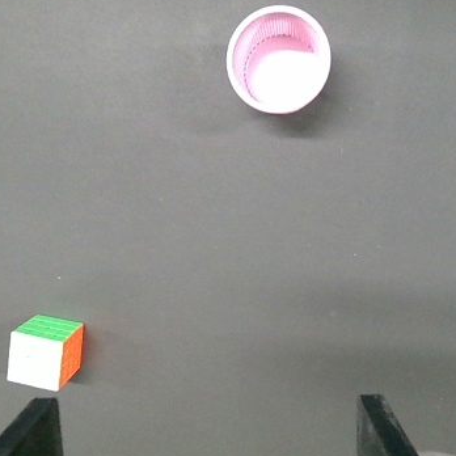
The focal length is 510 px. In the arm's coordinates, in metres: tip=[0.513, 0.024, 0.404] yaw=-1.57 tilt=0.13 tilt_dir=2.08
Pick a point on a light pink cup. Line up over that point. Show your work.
Light pink cup: pixel (279, 60)
Where the gripper would land: (275, 237)
Gap right in the image ≈ 0.009 m
Gap up in the image ≈ 0.186 m
Image right, in the arm's axes = (cos(yaw), sin(yaw)) = (cos(-1.57), sin(-1.57)) = (0.001, -1.000)
Image up, in the arm's axes = (-sin(yaw), cos(yaw)) = (1.000, 0.001)
Move = gap right * image right + gap up * image up = 0.009 * (0.001, -1.000) + 0.186 * (1.000, 0.001) = (0.186, -0.009) m
Goal = tip + move = (0.513, 0.024) + (0.186, -0.009) = (0.699, 0.015) m
Length of the move = sqrt(0.186^2 + (-0.009)^2) = 0.186 m
Lined up before the move (within 0.02 m)? 0.186 >= 0.02, so no
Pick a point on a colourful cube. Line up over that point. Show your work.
Colourful cube: pixel (47, 353)
Where the gripper would land: (275, 237)
Gap right in the image ≈ -0.249 m
Gap up in the image ≈ -0.118 m
Image right, in the arm's axes = (cos(yaw), sin(yaw)) = (cos(-1.57), sin(-1.57)) = (0.001, -1.000)
Image up, in the arm's axes = (-sin(yaw), cos(yaw)) = (1.000, 0.001)
Move = gap right * image right + gap up * image up = -0.249 * (0.001, -1.000) + (-0.118) * (1.000, 0.001) = (-0.118, 0.249) m
Goal = tip + move = (0.513, 0.024) + (-0.118, 0.249) = (0.395, 0.273) m
Length of the move = sqrt((-0.118)^2 + 0.249^2) = 0.276 m
Lined up before the move (within 0.02 m)? 0.276 >= 0.02, so no
